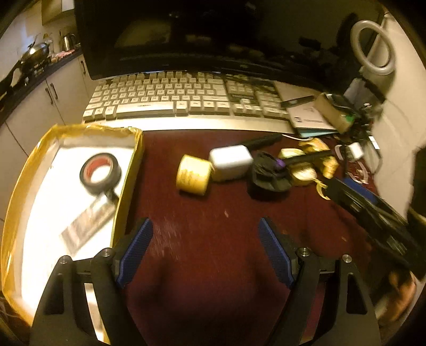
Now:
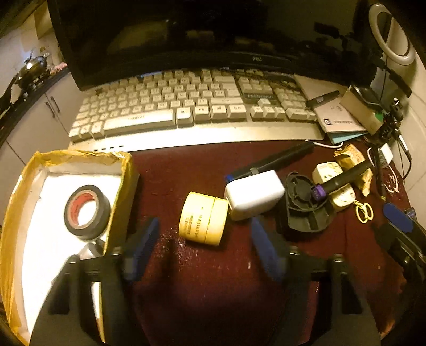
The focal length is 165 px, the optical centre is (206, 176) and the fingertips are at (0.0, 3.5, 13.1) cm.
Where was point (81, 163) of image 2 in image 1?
[97, 136]
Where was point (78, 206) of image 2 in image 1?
[92, 169]
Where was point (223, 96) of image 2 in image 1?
[212, 94]
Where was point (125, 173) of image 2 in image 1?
[138, 143]
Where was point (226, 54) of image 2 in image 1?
[218, 60]
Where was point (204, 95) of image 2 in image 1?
[198, 93]
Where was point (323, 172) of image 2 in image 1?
[287, 154]
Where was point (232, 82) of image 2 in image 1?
[221, 84]
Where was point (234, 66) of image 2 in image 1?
[224, 71]
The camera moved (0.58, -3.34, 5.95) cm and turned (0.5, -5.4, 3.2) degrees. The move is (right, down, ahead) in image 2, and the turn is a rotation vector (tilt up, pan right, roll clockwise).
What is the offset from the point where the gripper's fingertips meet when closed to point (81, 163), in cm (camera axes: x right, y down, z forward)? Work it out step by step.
In image 1: (97, 136)
Lens distortion: too large to triangulate
Depth by eye ≈ 15.9 cm
Right of the camera ≈ -15.3 cm
Down from the camera ≈ -1.6 cm
Offset = (right, down, depth) - fingertips = (-15.3, -1.6, 15.9) - (0.0, 3.5, 13.1) = (-15.3, -5.1, 2.8) cm
Is that point where the fingertips would close? no
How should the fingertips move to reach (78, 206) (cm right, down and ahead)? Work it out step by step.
In image 1: (92, 169)
Lens distortion: too large to triangulate
Depth by eye ≈ 14.2 cm
Right of the camera ≈ -14.4 cm
Down from the camera ≈ 3.4 cm
Offset = (right, down, depth) - fingertips = (-14.4, 3.4, 14.2) - (0.0, 3.5, 13.1) = (-14.4, -0.1, 1.1) cm
Is that point where the fingertips would close? no
